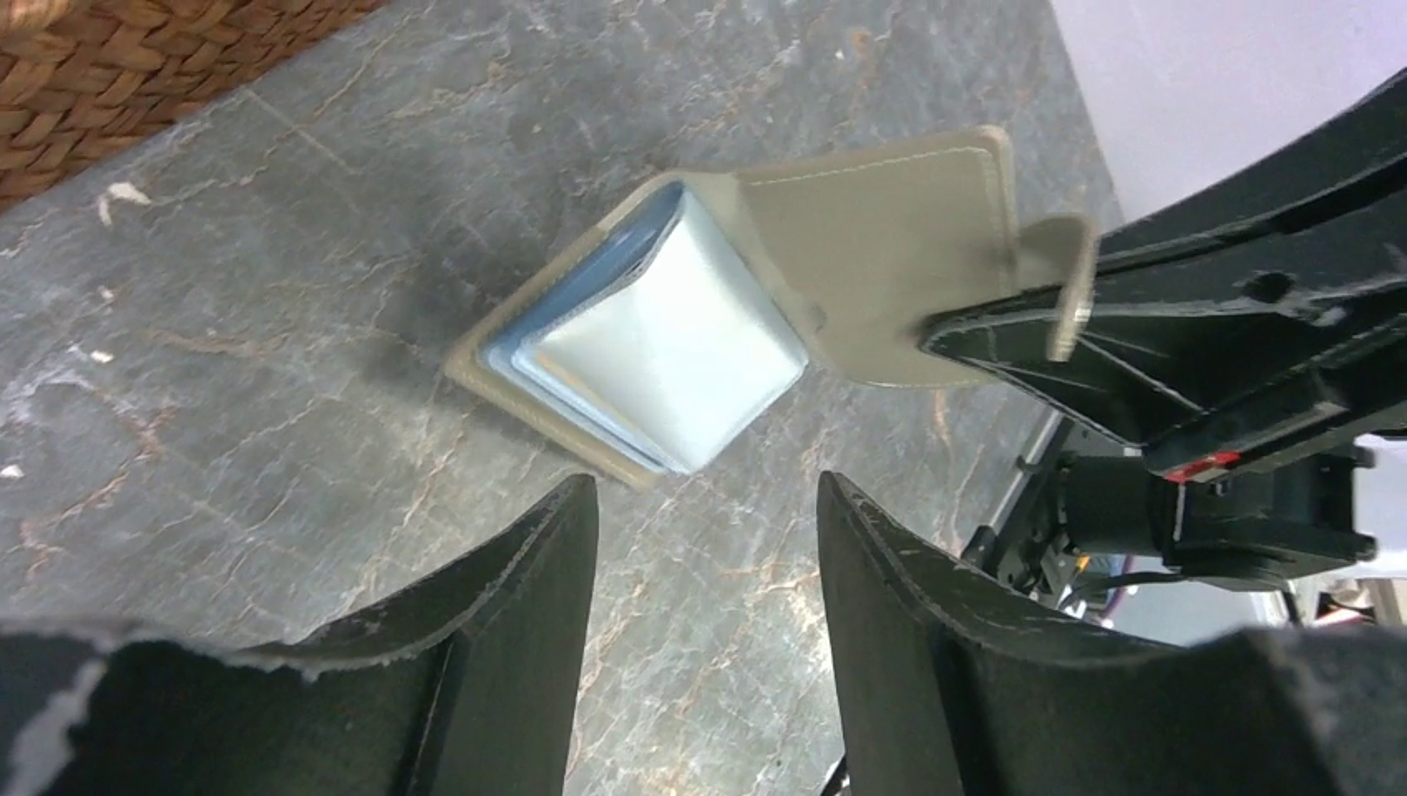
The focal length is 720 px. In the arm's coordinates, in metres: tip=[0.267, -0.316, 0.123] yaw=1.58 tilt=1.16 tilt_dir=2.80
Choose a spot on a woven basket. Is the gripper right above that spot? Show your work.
Woven basket: at (115, 65)
Spot straight below the gripper: (498, 497)
Error right in the image ≈ -0.104 m
Error up in the image ≈ 0.086 m
Image right, in the arm's axes = (cos(yaw), sin(yaw)) = (cos(1.58), sin(1.58)) = (-0.009, 1.000)
Image up, in the arm's axes = (-sin(yaw), cos(yaw)) = (-1.000, -0.009)
Move = error right * image right + error up * image up = -0.104 * (-0.009, 1.000) + 0.086 * (-1.000, -0.009) = (-0.085, -0.105) m
New position = tip + move = (0.267, -0.316) + (-0.085, -0.105) = (0.182, -0.421) m
Distance to move = sqrt((-0.085)^2 + (-0.105)^2) = 0.135 m
Lined up (within 0.02 m)? 0.135 >= 0.02, so no
